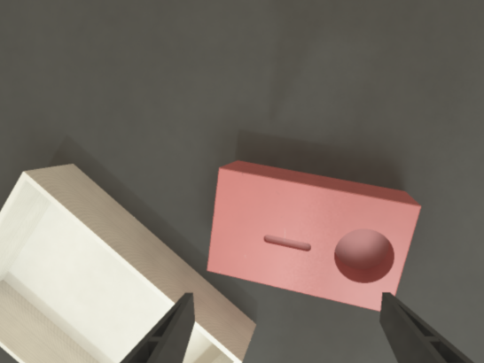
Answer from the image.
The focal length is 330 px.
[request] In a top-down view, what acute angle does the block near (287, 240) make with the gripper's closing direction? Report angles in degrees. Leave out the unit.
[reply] 9
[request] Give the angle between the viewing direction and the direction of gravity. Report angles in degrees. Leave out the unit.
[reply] 18
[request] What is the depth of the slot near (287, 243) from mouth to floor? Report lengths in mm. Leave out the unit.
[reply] 3
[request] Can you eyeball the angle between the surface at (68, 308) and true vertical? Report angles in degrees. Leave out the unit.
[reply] 90
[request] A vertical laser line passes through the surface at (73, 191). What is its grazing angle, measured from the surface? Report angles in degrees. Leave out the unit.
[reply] 0
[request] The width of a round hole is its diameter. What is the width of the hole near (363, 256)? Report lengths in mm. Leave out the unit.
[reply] 32
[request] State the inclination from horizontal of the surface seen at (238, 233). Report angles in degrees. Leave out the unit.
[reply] 0
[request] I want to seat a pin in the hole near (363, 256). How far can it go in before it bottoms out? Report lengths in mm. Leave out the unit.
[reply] 19
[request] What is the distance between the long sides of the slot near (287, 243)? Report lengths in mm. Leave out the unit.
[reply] 5
